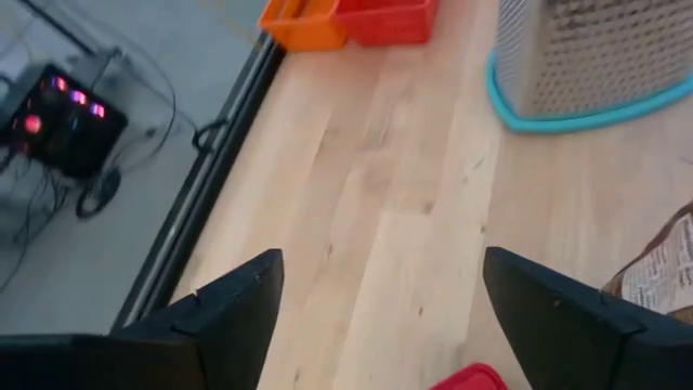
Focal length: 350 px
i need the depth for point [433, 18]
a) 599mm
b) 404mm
b
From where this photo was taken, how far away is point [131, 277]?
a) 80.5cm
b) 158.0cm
b
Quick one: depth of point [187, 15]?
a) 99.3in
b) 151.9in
a
